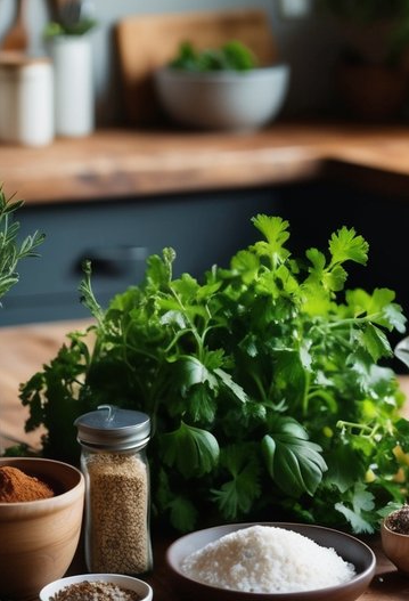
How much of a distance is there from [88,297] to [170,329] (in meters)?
0.10

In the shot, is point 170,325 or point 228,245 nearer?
point 170,325

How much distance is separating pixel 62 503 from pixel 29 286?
180 centimetres

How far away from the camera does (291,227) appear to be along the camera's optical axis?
3243 millimetres

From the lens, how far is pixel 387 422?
1.33 metres

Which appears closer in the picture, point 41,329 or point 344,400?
point 344,400

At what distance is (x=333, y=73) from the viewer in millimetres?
3903

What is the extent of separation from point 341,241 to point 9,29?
7.75 ft

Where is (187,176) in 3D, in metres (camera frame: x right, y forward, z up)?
(-0.03, 3.07, 0.25)

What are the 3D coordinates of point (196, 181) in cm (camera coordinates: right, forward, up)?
(-2, 308, 23)

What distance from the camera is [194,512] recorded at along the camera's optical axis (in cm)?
129

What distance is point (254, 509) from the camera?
4.34 ft

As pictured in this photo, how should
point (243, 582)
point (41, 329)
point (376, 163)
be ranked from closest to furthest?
1. point (243, 582)
2. point (41, 329)
3. point (376, 163)

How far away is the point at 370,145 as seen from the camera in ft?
10.8

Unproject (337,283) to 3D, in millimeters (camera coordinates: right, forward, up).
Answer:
(112, 1308, 14)

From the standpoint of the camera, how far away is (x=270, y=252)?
1.31 metres

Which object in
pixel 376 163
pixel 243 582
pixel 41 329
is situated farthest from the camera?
pixel 376 163

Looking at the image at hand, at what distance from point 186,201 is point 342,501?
6.09ft

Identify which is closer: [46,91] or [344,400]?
[344,400]

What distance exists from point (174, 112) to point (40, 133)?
33 centimetres

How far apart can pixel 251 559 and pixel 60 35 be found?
244cm

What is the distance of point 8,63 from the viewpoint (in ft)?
10.8

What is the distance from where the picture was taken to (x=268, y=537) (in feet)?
3.83
